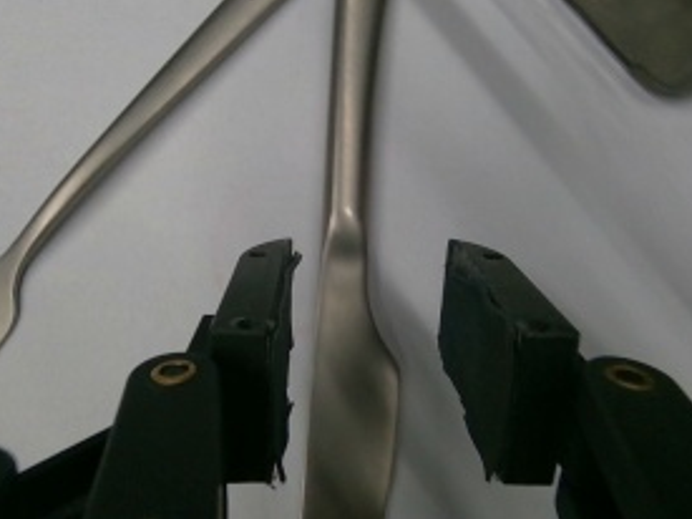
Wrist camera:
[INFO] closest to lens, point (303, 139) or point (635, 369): point (635, 369)
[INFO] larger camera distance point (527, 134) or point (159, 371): point (527, 134)
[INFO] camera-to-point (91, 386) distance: 13 cm
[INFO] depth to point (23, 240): 13 cm
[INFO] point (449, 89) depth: 14 cm
